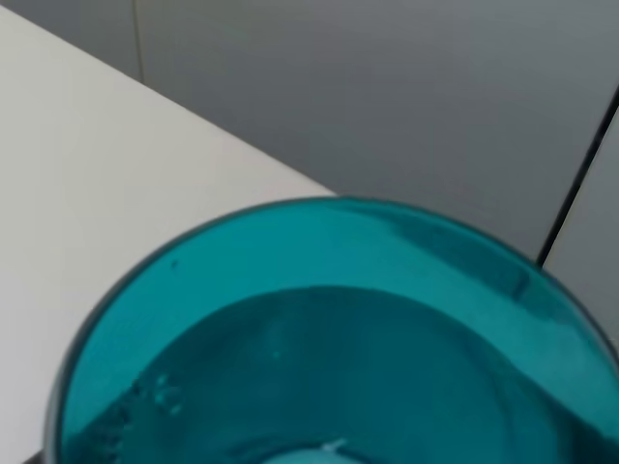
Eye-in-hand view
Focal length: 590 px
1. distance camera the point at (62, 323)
22.6 cm
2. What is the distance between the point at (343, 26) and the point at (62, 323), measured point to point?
26.4 cm
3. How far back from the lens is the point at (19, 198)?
26.8 cm
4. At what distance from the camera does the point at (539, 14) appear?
31.6 cm
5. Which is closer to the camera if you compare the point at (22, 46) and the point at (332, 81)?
The point at (22, 46)
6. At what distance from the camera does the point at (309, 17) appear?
40.2 cm
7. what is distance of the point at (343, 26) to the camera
39.0 cm
